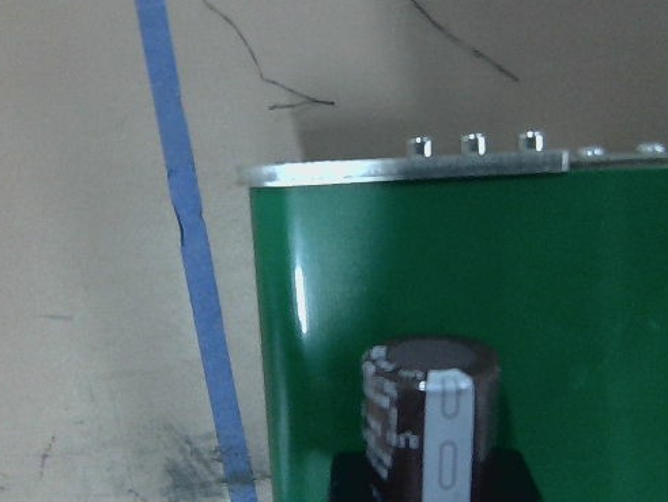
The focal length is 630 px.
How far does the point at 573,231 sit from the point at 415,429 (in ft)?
0.213

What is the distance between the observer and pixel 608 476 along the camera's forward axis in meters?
0.163

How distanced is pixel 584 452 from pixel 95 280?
0.569 ft

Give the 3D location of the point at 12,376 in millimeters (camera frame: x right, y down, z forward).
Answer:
(-118, 46, 239)

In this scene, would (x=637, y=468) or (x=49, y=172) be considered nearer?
(x=637, y=468)

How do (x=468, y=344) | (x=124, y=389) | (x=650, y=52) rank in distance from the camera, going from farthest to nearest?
1. (x=124, y=389)
2. (x=650, y=52)
3. (x=468, y=344)

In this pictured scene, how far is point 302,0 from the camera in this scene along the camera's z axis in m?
0.218

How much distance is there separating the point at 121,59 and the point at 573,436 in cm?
18.8

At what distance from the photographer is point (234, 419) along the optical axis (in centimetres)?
23.8

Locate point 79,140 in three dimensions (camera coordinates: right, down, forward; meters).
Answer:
(-0.089, -0.038, 0.227)

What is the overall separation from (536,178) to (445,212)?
24 mm

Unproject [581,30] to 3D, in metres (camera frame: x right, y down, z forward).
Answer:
(0.086, -0.077, 0.215)

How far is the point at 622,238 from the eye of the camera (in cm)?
15.6

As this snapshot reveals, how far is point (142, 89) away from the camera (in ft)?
0.735

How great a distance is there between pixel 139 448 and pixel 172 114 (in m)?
0.124

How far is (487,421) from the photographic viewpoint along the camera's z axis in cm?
13.7

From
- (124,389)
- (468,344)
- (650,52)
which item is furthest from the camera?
(124,389)

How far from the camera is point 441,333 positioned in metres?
0.160

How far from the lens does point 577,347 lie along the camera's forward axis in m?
0.160

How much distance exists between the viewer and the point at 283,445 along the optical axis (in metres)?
0.167

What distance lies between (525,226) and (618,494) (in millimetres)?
78

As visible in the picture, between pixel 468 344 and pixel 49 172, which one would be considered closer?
pixel 468 344
